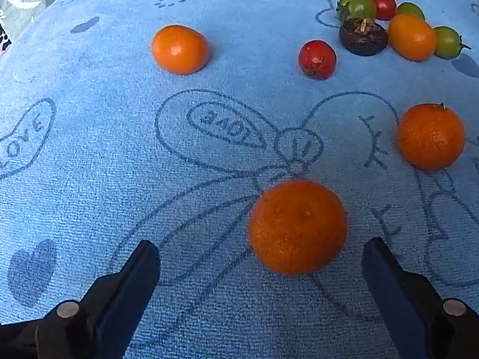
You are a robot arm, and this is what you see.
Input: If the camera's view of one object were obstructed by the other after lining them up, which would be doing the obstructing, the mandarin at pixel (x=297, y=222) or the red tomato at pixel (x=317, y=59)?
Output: the mandarin
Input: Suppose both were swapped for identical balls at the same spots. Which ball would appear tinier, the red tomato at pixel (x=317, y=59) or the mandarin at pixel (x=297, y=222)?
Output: the red tomato
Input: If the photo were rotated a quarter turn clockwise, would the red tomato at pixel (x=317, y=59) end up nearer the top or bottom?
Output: bottom
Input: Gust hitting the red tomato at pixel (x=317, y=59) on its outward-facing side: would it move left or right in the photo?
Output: left
